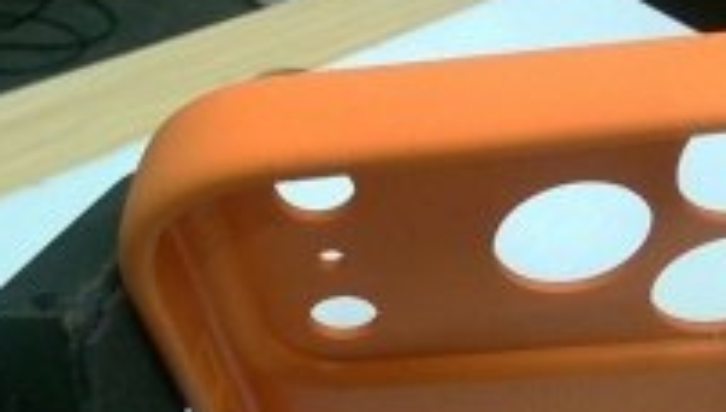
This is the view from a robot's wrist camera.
> Going by depth from the camera, is the spot at (x=648, y=384) the nearer one relative to the spot at (x=66, y=218)?
(A) Yes
(B) No
A
> How far into the scene is the spot at (x=323, y=359), counting from the camera?
(A) 6.2 centimetres
(B) 9.7 centimetres
B
> If you measured straight from the orange phone case located at (x=561, y=312) to the spot at (x=66, y=218) with a ruler, what would you get?
(A) 18.5 centimetres
(B) 29.6 centimetres
B
> Please compute the straight-line distance between the spot at (x=648, y=384) and the spot at (x=709, y=229).
(A) 2.5 centimetres
(B) 0.7 centimetres
(C) 1.4 centimetres
A
> Between the spot at (x=16, y=334) and the spot at (x=23, y=341), how far is it?
0.1 centimetres
> Depth of the orange phone case located at (x=561, y=312) from the viewer?
(A) 22.8 centimetres
(B) 14.4 centimetres
(C) 5.8 centimetres
(D) 9.1 centimetres
D
> camera to the spot at (x=709, y=229) distance pls
(A) 5.6 centimetres
(B) 3.9 centimetres
(C) 8.2 centimetres
(D) 11.9 centimetres
C
